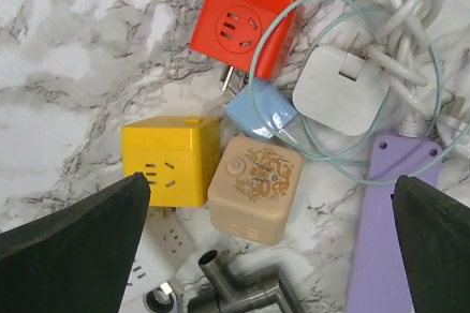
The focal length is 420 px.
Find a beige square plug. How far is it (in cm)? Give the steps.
Location: (255, 181)
Edges: (239, 236), (265, 142)
Apparent size = √((265 − 239)² + (236 − 142)²) = 98 px
Actual size ≈ 7.3 cm
Distance = focal length × actual size ÷ apparent size = 420 × 7.3 ÷ 98 = 31.3 cm
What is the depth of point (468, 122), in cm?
32.7
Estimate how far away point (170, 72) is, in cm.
34.8
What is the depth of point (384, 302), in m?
0.325
